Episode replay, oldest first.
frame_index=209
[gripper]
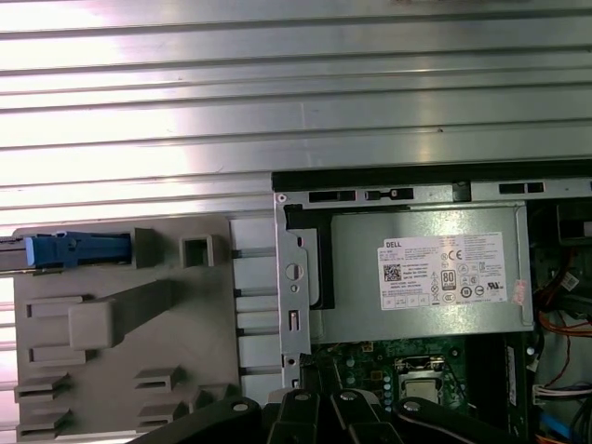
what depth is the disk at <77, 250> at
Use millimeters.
252

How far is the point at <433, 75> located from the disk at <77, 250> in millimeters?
370

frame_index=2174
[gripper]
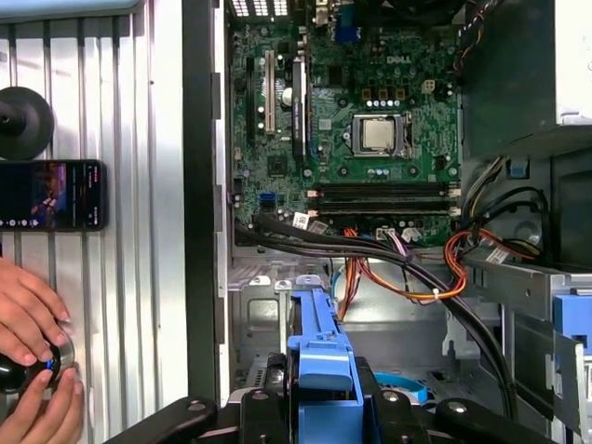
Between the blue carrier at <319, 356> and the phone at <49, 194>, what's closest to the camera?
blue carrier

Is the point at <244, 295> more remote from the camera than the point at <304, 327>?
Yes

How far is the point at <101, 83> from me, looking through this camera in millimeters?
418

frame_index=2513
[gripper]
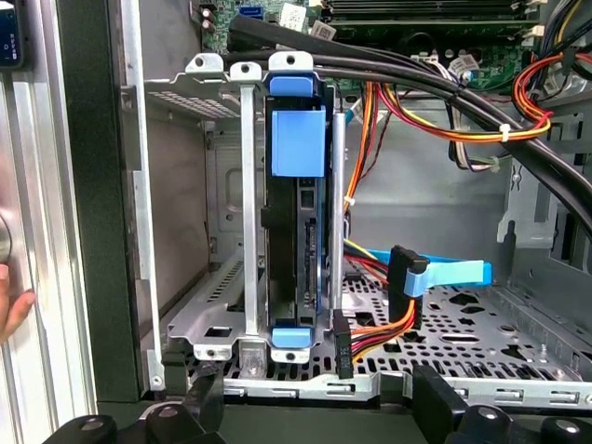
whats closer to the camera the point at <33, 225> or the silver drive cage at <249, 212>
silver drive cage at <249, 212>

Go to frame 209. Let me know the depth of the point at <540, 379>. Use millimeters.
350

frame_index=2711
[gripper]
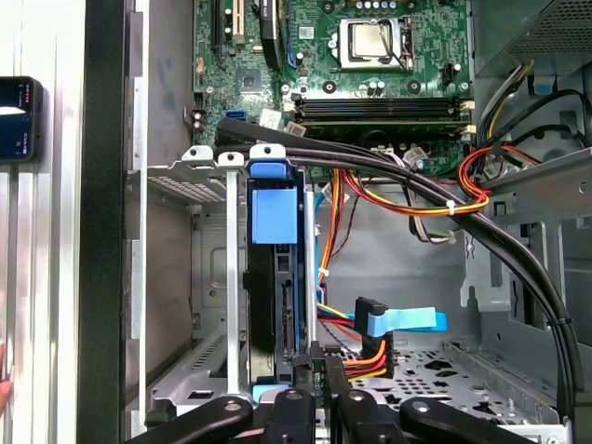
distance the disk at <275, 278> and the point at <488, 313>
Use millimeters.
213

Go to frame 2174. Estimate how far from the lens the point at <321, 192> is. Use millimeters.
389

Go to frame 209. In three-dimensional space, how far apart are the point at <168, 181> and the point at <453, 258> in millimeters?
281

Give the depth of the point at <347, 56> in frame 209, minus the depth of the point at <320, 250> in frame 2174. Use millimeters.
57

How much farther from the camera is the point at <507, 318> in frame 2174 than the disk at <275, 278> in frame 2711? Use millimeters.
126

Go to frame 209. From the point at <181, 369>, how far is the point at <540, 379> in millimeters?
350

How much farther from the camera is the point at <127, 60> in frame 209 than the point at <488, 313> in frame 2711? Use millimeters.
81

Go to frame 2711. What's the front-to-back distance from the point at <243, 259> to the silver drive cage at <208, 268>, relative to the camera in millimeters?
145

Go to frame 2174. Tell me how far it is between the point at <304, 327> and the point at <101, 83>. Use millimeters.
393

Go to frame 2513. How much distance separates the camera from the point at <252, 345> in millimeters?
163

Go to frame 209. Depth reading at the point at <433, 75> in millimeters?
388

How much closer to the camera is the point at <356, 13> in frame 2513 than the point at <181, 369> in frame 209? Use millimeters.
103

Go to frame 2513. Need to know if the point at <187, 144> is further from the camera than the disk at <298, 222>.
Yes

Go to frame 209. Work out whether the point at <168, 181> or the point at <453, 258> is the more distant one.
point at <168, 181>

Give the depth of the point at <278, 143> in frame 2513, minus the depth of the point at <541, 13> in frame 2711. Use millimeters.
-98

